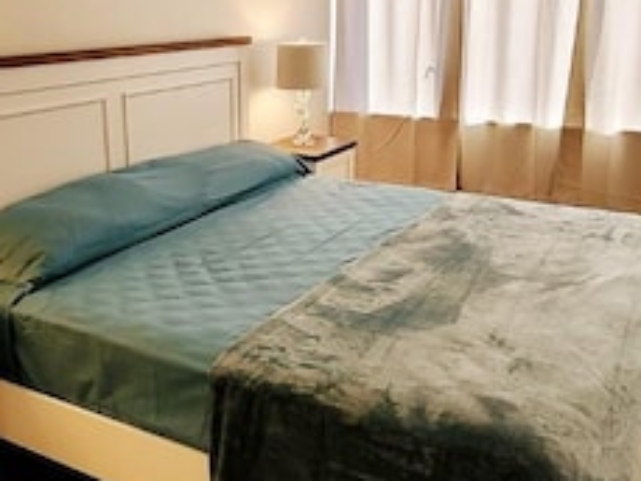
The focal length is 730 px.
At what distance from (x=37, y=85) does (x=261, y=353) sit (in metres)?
1.42

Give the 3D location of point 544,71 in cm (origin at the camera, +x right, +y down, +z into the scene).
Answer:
(121, -93, 397)

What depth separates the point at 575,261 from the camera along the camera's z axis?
2.34 metres

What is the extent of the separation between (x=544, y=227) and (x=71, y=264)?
5.36 ft

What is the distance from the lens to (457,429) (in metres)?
1.47

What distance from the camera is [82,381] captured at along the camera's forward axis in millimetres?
1921

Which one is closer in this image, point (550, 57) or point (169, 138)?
point (169, 138)

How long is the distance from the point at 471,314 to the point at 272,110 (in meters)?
2.32

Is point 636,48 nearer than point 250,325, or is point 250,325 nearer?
point 250,325

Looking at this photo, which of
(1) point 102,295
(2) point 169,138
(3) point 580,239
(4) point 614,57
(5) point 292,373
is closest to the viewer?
(5) point 292,373

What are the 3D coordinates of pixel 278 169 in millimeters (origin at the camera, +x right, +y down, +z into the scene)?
(-194, -327, 3227)

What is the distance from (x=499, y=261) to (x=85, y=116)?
63.4 inches

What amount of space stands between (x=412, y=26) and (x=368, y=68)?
37cm

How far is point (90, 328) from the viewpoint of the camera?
1.90 meters

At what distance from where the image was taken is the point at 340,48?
14.7 ft

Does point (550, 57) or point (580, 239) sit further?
point (550, 57)

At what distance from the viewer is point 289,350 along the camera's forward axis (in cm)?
174

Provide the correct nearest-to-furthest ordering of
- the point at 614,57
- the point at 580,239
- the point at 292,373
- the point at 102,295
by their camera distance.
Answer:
1. the point at 292,373
2. the point at 102,295
3. the point at 580,239
4. the point at 614,57

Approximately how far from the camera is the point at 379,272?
2227 mm

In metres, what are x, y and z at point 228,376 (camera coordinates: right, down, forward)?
(-0.22, 0.31, 1.68)

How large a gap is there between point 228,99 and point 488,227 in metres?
1.55

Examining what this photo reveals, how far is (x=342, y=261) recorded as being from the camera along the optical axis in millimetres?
2346

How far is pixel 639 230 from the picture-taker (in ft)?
8.69
